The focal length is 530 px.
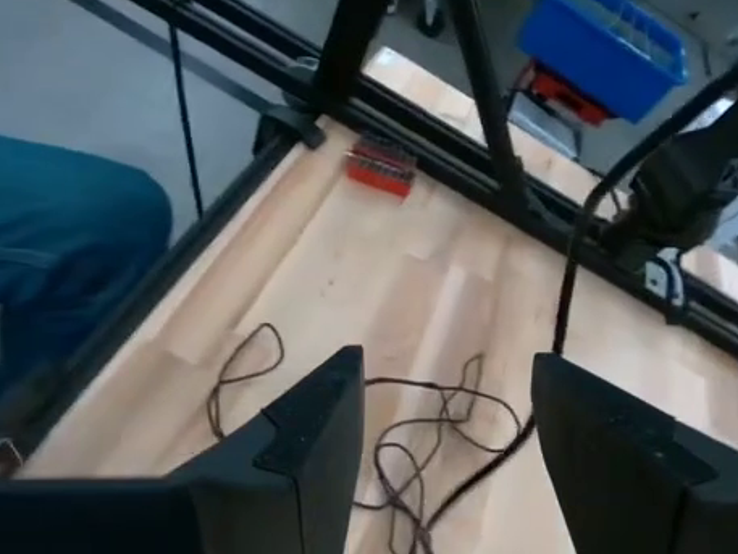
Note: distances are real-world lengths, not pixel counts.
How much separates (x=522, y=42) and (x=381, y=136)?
1458 mm

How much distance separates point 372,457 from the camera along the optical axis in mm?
361

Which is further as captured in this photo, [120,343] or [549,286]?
[549,286]

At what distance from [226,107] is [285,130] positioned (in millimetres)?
1173

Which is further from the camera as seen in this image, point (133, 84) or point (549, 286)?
point (133, 84)

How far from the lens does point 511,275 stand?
0.514m

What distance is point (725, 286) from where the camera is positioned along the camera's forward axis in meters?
0.645

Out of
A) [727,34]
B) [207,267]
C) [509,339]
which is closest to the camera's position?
[207,267]

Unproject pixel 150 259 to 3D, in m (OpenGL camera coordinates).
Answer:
(-0.221, 0.018, -0.547)

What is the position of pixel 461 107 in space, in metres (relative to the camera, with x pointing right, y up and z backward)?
(0.116, 0.211, -0.646)

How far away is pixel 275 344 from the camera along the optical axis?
384 millimetres

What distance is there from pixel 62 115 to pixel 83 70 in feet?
0.612

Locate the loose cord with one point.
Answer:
(417,449)

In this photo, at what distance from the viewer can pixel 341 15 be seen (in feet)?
1.526

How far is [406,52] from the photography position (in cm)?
212.7

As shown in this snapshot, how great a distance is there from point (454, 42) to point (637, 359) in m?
2.129

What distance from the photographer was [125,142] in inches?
54.39

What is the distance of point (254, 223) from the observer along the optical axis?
43.8 cm
